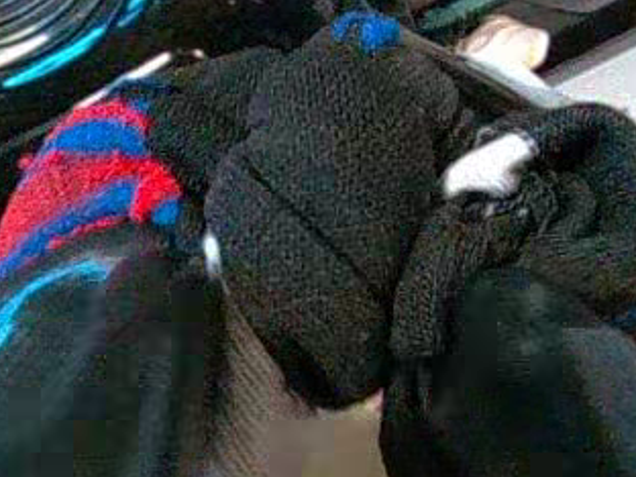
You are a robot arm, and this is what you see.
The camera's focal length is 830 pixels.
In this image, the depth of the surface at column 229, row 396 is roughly 9.0 cm.
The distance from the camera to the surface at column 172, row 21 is 63.8 cm.
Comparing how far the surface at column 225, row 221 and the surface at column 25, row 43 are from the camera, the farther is the surface at column 25, row 43.
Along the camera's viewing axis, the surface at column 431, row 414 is 8.5 cm out.
